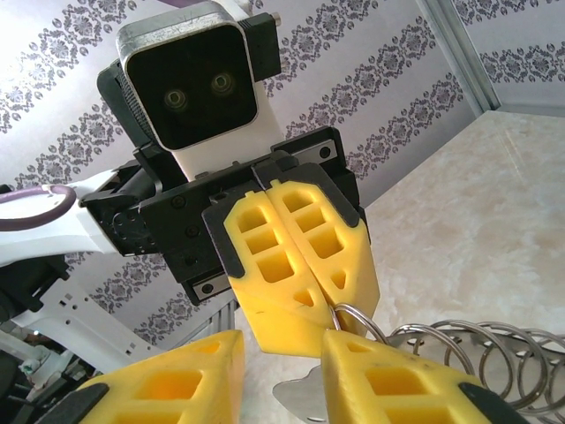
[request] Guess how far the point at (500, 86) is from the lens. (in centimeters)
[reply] 70 cm
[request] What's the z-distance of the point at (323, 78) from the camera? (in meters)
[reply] 0.70 m
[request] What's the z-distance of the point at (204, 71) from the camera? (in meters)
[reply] 0.13 m
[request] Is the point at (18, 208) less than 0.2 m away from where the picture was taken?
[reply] no
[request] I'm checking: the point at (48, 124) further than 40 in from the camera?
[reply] no
